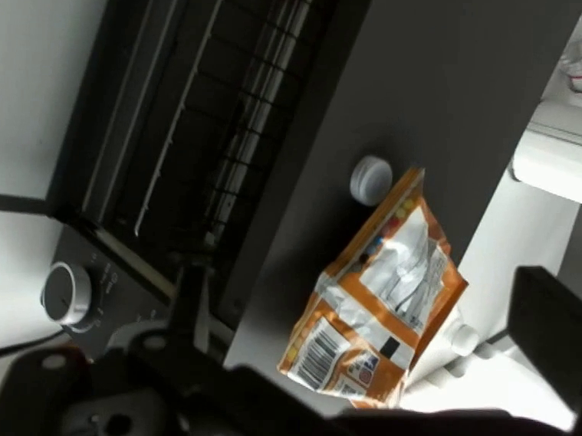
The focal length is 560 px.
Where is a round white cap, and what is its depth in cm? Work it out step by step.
Position in the image: (370, 179)
Edge pixels: (360, 203), (382, 159)
Size in pixels = √((382 − 360)² + (203 − 159)²) = 49 px
Real size ≈ 2.8 cm
Depth = focal length × real size / size in pixels = 560 × 2.8 / 49 = 32.0 cm
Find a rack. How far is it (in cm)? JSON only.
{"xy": [251, 96], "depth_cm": 39.8}
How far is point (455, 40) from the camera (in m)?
0.324
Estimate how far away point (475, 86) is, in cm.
35.1
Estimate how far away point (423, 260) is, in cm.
33.3
